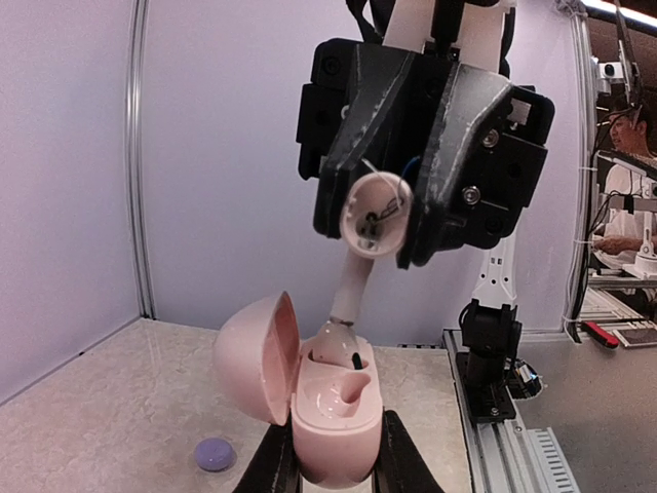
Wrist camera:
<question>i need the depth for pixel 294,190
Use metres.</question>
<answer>0.746 m, roughly.</answer>
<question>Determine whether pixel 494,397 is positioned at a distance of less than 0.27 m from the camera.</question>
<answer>Nope.</answer>
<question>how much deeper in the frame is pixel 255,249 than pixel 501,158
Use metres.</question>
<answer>Around 0.664 m deeper.</answer>
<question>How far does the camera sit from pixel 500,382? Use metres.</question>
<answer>Close to 0.499 m.</answer>
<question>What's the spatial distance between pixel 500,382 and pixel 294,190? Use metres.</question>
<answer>That's roughly 0.535 m.</answer>
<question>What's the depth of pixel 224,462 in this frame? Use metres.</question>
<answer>It's roughly 0.365 m from the lens.</answer>
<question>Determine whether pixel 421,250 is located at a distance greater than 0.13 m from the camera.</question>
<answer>Nope.</answer>
